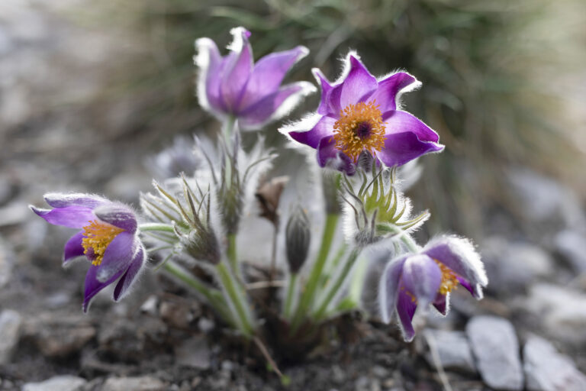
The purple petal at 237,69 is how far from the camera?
Approximately 28.0 centimeters
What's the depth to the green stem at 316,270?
Approximately 29.1 centimeters
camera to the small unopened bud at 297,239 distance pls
Approximately 28.5 centimeters
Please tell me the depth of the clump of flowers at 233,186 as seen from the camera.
Approximately 27.2 centimeters
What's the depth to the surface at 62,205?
Approximately 25.3 centimeters
